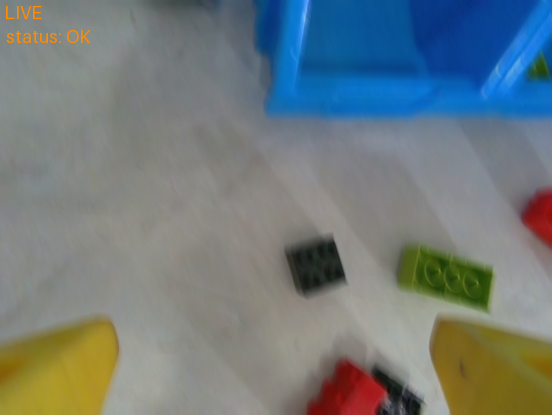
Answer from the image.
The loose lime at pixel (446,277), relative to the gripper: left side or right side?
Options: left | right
right
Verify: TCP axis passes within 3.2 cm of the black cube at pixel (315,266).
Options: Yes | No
No
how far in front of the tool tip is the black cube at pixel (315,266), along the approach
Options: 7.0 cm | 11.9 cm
11.9 cm
